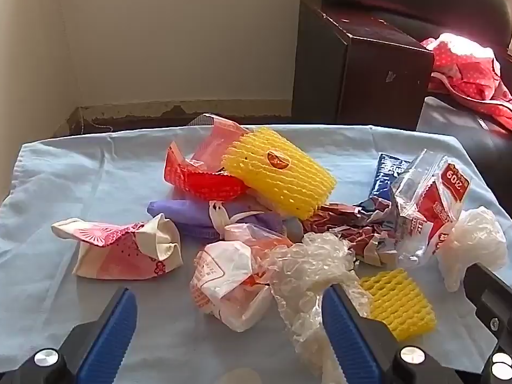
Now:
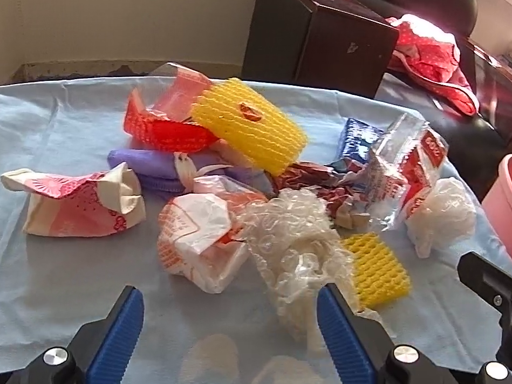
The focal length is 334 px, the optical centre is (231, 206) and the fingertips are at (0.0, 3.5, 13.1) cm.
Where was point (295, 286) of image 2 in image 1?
[309, 326]
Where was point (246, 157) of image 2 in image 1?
[275, 204]
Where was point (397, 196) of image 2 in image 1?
[424, 232]
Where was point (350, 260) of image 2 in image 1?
[366, 300]
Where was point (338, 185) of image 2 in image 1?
[366, 224]
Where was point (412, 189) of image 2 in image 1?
[435, 224]
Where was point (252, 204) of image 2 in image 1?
[276, 249]
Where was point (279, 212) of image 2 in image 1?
[299, 256]
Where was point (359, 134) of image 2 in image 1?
[390, 170]
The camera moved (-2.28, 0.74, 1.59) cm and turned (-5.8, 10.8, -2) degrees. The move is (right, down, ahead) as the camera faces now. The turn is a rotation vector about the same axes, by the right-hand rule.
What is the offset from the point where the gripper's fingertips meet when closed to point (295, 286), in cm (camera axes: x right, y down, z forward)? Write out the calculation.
Same point in image 1: (309, 326)
Lens distortion: small
With the camera's turn undone = (309, 326) rotated by (5.8, -10.8, 2) degrees = (240, 288)
Shift in x = 240 - 295 = -55 px
Pixels from centre = 240 - 231 = 9 px
Depth = (focal length × move right - pixels from centre × move ahead) / shift = (334 × (-2.28) - 9 × 1.59) / (-55) = (-761.52 - 14.31) / (-55) = -775.83 / (-55) = 14.1 cm
Right of the camera ≈ 2.8 cm
Down from the camera ≈ 3.5 cm
From the fingertips = (right, down, depth) - fingertips = (2.8, 3.5, 14.1) - (0.0, 3.5, 13.1) = (2.8, 0.0, 1.0) cm
Between the fingers? maybe
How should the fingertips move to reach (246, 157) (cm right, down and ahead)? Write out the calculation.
Same point in image 1: (275, 204)
Lens distortion: small
With the camera's turn undone = (275, 204) rotated by (5.8, -10.8, 2) degrees = (212, 171)
Shift in x = 212 - 246 = -34 px
Pixels from centre = 212 - 231 = -19 px
Depth = (focal length × move right - pixels from centre × move ahead) / shift = (334 × (-2.28) - (-19) × 1.59) / (-34) = (-761.52 - (-30.21)) / (-34) = -731.31 / (-34) = 21.5 cm
Right of the camera = (x - centre x) × depth / focal length = (246 - 231) × 21.5 / 334 = 1.0 cm
Down from the camera = (y - centre y) × depth / focal length = (157 - 206) × 21.5 / 334 = -3.2 cm
From the fingertips = (right, down, depth) - fingertips = (1.0, -3.2, 21.5) - (0.0, 3.5, 13.1) = (1.0, -6.7, 8.4) cm
Between the fingers? no
